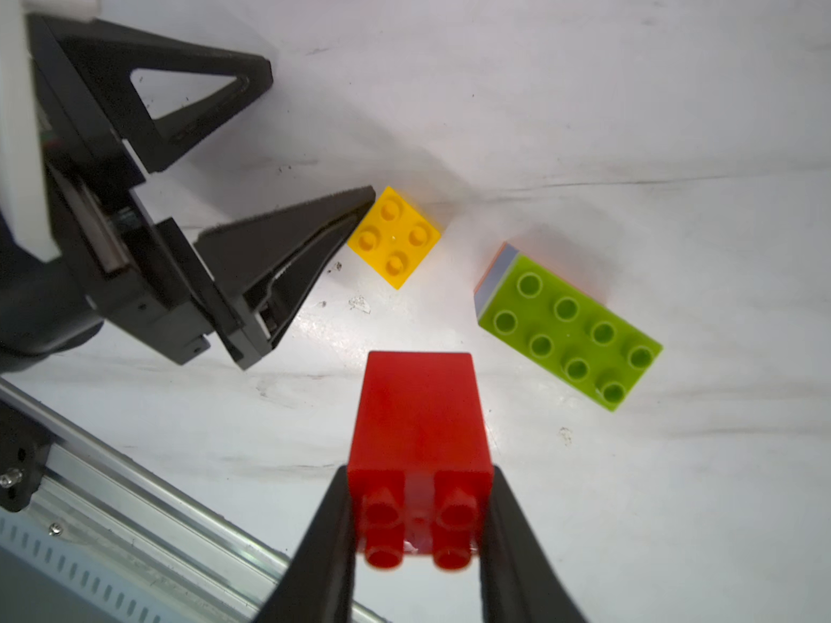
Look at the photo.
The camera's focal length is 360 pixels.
To slide the green lego brick @ (562, 330) away from the centre of the photo, which side of it should I push, left or right?
Left.

To fix the centring error on the green lego brick @ (562, 330), should the camera be rotated left or right?
Right.

Scanning the photo from top to bottom, do you reach the green lego brick @ (562, 330) before the yellow brick @ (394, 236)?
No.

